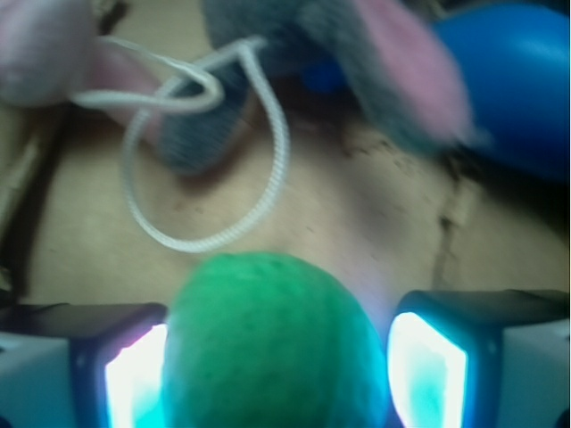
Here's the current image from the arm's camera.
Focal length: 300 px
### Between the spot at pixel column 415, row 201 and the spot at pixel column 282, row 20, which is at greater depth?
The spot at pixel column 415, row 201.

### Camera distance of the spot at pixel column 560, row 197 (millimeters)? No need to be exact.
Roughly 66 mm.

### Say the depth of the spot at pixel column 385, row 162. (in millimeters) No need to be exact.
Roughly 73 mm.

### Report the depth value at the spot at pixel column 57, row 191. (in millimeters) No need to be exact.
Roughly 76 mm.

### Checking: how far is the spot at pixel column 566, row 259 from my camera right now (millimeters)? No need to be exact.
Roughly 62 mm.

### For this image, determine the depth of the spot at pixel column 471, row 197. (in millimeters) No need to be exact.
Roughly 69 mm.

